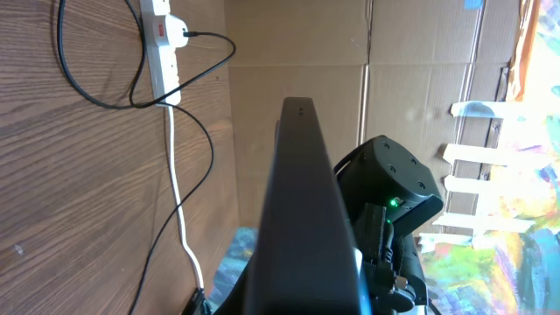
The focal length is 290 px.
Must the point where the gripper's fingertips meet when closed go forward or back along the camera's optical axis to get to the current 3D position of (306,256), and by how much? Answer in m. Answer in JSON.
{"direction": "back", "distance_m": 0.042}

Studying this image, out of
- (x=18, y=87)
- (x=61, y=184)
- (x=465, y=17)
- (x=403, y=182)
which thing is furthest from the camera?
(x=465, y=17)

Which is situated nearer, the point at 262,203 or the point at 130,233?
the point at 130,233

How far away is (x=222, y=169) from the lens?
0.897 m

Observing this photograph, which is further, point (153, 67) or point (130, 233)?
point (153, 67)

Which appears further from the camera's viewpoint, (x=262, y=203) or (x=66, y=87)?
(x=262, y=203)

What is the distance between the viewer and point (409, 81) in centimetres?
88.4

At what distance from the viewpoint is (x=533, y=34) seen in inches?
31.89

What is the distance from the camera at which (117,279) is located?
0.422 metres

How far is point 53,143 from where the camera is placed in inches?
12.44

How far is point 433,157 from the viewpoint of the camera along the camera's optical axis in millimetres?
950

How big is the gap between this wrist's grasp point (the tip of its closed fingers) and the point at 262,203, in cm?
98.7

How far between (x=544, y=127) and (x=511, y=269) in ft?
1.767

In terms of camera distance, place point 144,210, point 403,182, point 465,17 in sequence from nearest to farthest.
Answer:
point 403,182 → point 144,210 → point 465,17

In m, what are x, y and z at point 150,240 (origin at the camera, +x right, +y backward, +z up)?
(-0.233, -0.509, -0.148)

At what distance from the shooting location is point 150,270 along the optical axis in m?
0.508

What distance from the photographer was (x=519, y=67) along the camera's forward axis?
839mm

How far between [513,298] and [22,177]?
149.3 centimetres

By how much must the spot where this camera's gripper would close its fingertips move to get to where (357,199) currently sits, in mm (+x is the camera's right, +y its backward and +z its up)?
(58, -114, 3)

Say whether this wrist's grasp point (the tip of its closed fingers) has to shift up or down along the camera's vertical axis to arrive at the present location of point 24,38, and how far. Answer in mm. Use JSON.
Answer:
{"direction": "up", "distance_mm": 153}

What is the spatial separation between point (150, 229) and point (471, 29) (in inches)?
38.95

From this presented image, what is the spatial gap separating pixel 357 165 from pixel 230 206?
820 millimetres

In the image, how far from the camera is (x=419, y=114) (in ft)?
2.989

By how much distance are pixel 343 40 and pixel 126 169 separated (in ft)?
2.352

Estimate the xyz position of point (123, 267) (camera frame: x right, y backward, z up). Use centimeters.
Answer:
(-24.3, -43.7, -17.0)

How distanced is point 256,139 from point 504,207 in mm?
893

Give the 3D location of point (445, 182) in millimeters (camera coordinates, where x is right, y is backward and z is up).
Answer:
(568, -972, -84)
